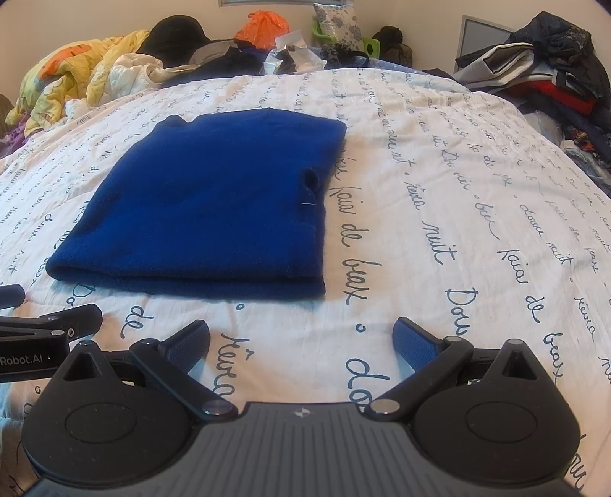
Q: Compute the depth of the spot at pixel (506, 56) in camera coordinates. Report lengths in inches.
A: about 35.7 inches
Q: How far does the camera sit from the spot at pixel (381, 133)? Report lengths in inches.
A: about 13.1 inches
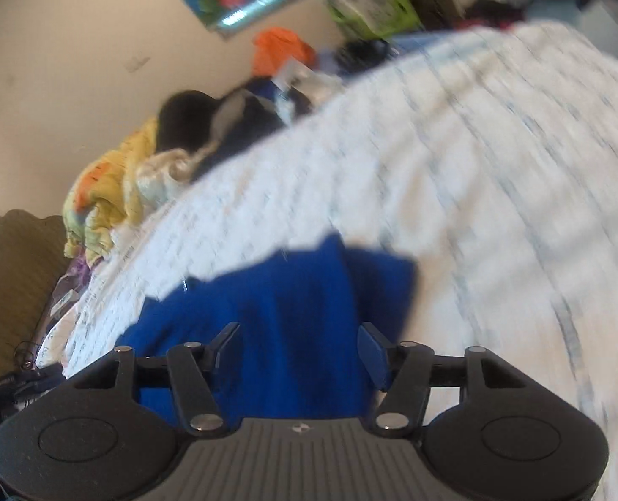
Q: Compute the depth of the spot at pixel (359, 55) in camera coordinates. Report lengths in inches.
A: about 31.9 inches
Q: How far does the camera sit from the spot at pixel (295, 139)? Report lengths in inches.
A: about 23.4 inches
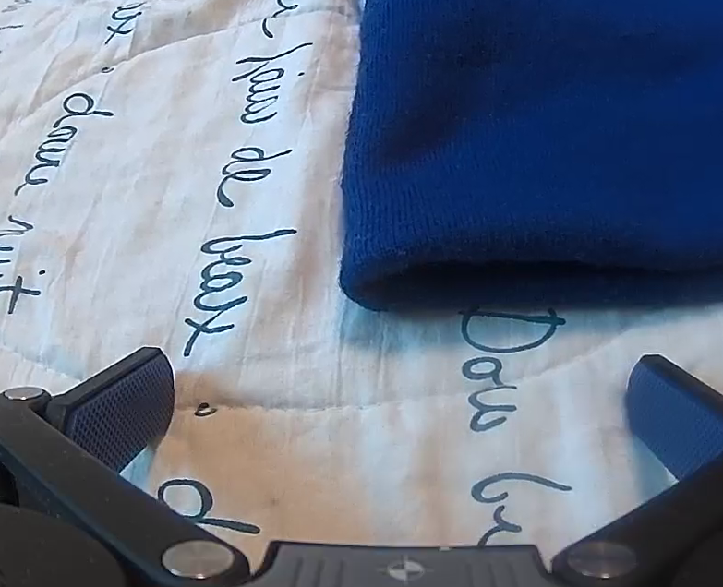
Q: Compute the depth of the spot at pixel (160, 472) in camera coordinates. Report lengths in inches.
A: about 5.4 inches
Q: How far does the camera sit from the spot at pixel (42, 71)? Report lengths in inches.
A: about 9.0 inches
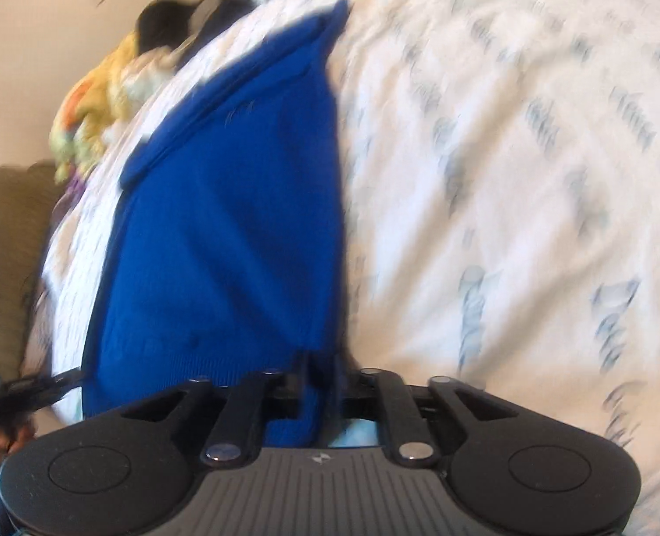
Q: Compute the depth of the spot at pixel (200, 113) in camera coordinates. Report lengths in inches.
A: about 14.5 inches
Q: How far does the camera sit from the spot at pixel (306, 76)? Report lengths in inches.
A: about 10.4 inches
